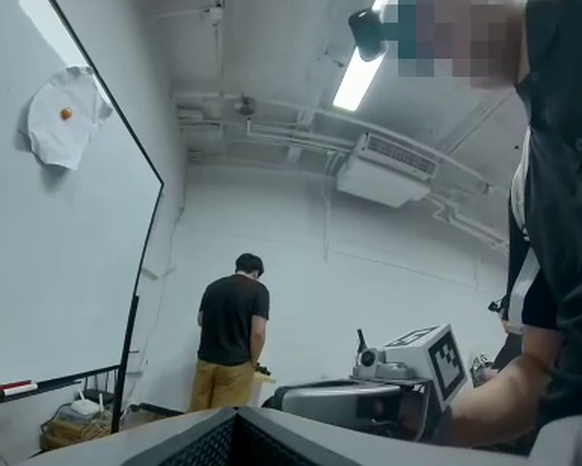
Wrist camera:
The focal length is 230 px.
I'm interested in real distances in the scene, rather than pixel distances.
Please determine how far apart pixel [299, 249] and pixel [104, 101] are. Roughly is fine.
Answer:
The distance is about 234 cm.
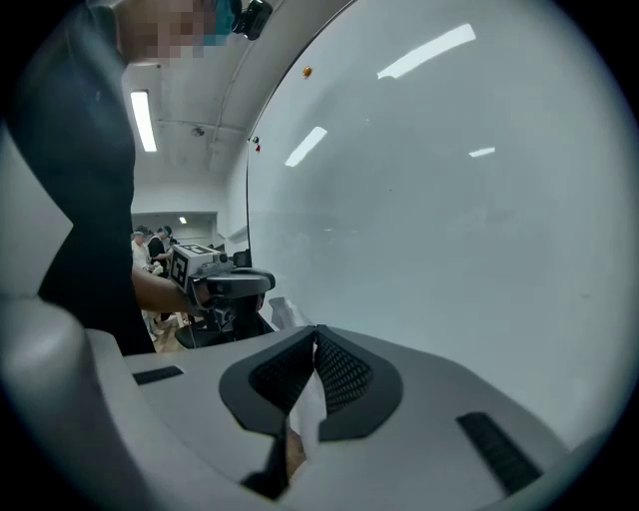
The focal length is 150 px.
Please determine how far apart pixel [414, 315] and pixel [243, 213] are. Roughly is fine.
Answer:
The distance is about 226 cm.
